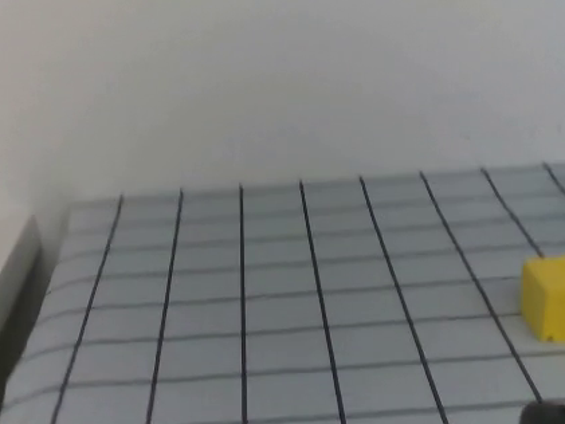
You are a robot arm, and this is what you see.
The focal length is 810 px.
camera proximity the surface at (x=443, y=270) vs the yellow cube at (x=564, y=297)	yellow cube at (x=564, y=297)
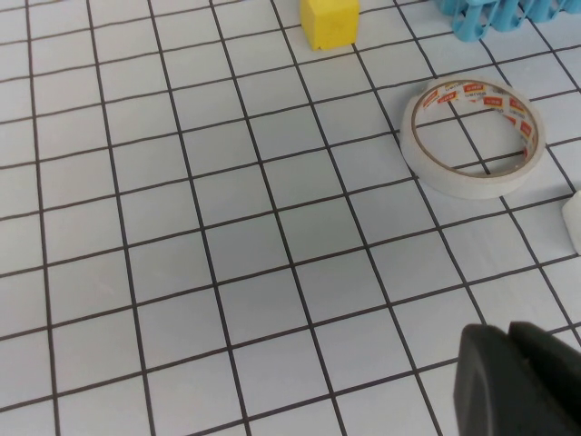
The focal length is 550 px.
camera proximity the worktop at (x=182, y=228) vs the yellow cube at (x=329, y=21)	worktop
